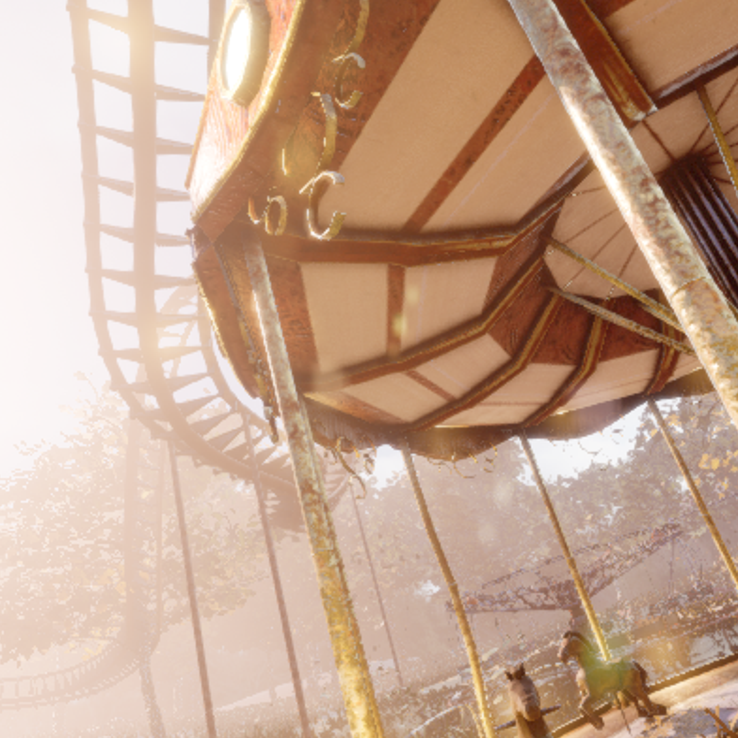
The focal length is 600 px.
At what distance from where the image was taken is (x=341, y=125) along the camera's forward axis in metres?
2.91

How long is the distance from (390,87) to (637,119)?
1849 mm

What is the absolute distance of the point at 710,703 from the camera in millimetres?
5399

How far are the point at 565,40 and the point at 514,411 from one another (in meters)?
5.67

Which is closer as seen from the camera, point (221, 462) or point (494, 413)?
point (494, 413)

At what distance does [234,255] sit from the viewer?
3.69m

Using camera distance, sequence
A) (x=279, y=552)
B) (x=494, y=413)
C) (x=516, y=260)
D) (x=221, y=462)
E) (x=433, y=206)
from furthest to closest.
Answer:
(x=279, y=552) → (x=221, y=462) → (x=494, y=413) → (x=516, y=260) → (x=433, y=206)

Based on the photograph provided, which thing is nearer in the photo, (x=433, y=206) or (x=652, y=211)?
(x=652, y=211)

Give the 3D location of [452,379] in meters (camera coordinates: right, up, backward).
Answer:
(0.81, -0.11, -5.61)

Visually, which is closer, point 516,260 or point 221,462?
point 516,260

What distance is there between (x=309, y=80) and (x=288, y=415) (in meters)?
1.41

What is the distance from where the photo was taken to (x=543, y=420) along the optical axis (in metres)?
7.35

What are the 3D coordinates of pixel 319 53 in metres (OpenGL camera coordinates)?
(-0.17, 1.15, -2.31)

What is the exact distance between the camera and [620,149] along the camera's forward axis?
1389 millimetres

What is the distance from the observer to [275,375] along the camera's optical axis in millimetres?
2995

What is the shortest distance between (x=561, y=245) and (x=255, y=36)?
2.91 m

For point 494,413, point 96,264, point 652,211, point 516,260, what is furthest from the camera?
point 96,264

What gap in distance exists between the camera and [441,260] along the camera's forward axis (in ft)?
12.5

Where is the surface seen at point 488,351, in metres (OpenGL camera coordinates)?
(1.11, 0.16, -5.38)

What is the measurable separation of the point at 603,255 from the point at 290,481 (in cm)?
1618

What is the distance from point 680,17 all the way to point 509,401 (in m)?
4.29

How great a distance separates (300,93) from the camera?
241cm

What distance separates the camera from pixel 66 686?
4324 cm
